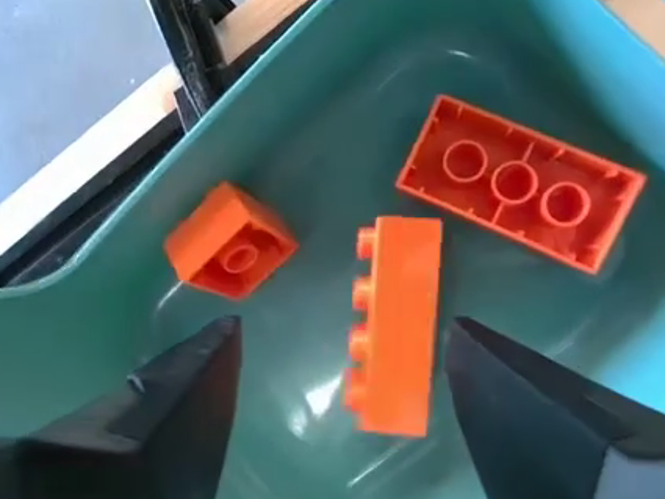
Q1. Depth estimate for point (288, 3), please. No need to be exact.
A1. Maybe 190 mm.

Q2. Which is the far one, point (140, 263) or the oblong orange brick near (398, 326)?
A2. Point (140, 263) is further away.

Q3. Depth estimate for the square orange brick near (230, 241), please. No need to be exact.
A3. About 174 mm from the camera.

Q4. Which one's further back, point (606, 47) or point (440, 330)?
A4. I'd go with point (440, 330).

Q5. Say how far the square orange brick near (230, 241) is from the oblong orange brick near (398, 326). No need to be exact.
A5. The distance is about 63 mm.

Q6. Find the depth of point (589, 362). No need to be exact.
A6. Roughly 177 mm from the viewpoint.

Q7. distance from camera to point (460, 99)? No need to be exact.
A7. 180 mm.

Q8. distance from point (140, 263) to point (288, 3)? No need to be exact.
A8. Looks like 112 mm.

